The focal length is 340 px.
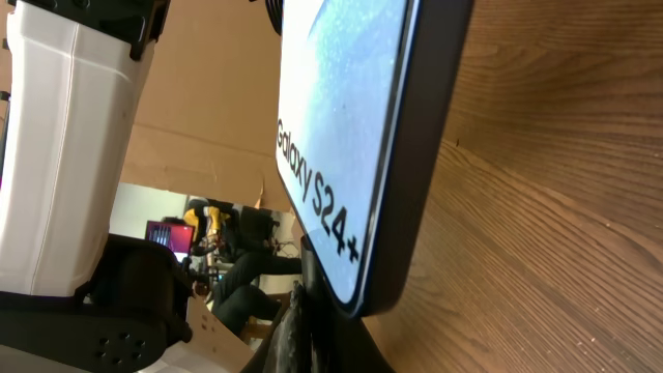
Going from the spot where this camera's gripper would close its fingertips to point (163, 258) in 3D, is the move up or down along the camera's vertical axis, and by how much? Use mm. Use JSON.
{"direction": "down", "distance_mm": 34}

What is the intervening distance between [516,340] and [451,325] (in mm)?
81

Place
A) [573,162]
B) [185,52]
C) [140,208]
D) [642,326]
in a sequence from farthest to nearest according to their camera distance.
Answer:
[140,208]
[185,52]
[573,162]
[642,326]

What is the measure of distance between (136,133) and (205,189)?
189 mm

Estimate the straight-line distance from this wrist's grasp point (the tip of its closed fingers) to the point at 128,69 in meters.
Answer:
0.184

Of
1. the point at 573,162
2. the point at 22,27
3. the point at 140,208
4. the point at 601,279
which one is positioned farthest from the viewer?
the point at 140,208

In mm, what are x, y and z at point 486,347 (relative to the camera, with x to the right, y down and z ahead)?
(157, 163, 333)

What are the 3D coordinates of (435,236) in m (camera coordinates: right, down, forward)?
(0.136, 0.066, 0.429)

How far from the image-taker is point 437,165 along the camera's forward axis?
451 mm

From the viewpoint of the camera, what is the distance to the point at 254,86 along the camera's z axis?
2.454 ft

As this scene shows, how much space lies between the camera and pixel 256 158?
2.663ft

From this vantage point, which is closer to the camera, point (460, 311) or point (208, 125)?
point (460, 311)

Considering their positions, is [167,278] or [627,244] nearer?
[627,244]

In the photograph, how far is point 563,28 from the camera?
1.063 ft

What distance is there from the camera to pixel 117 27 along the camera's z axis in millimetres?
186

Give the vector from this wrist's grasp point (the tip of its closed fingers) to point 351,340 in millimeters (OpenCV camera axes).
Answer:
(5, -4, -29)

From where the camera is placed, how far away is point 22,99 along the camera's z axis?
181 millimetres

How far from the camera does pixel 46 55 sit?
0.179m

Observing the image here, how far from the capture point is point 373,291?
47 mm

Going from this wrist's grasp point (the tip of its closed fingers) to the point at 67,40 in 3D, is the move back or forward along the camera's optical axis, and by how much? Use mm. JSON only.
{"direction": "forward", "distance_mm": 86}

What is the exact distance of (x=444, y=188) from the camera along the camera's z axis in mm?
429

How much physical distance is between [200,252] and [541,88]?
2535mm

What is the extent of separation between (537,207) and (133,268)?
363mm

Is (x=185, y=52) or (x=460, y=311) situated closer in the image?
(x=460, y=311)

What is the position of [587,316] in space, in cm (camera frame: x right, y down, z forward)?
(20.3, 10.3, 26.0)

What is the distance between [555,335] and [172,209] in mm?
3466

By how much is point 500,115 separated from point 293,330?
377 mm
